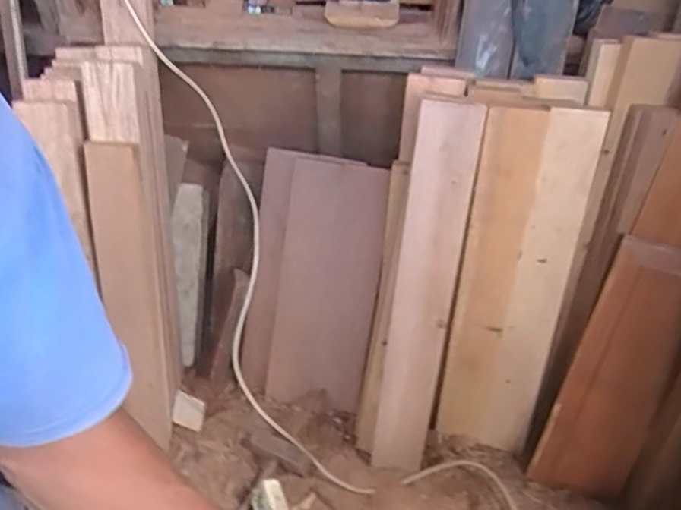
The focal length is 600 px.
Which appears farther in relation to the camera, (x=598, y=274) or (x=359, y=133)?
(x=359, y=133)

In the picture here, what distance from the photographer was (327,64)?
4.289 ft

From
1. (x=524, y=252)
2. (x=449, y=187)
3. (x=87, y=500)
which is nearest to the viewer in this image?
(x=87, y=500)

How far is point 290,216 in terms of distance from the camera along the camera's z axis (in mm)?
1411

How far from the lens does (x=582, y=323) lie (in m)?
1.193

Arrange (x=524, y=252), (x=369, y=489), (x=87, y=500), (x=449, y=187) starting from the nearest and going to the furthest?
(x=87, y=500), (x=449, y=187), (x=524, y=252), (x=369, y=489)

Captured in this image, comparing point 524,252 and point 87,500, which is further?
point 524,252

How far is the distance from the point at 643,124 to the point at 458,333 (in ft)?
1.738

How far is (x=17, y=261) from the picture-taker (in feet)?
0.957

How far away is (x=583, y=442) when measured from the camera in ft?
4.125

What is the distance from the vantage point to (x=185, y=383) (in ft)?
4.986

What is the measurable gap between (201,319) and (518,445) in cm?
81.8

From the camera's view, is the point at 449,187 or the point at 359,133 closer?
the point at 449,187

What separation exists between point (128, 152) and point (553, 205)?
0.773 m

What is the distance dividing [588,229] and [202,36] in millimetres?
866

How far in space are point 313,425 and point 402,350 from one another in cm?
34.7

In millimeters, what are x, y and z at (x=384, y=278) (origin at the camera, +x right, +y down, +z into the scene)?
(89, 48, 1214)

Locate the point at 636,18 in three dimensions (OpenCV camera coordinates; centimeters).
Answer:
(54.5, -43.6, 111.2)

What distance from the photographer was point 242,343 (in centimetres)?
144.5

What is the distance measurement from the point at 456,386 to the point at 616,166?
563 millimetres

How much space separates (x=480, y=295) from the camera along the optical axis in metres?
1.207

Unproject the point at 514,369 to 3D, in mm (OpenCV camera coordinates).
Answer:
(366, 241, 1265)

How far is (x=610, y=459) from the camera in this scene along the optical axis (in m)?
1.239
